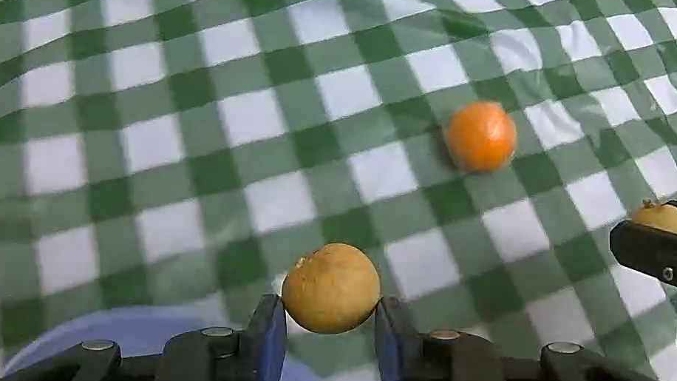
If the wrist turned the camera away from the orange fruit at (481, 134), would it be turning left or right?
Left.
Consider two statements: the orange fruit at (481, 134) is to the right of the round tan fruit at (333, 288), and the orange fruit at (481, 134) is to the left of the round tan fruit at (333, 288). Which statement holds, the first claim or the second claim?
The first claim.
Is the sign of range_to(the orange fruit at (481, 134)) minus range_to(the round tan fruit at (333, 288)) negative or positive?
Positive.
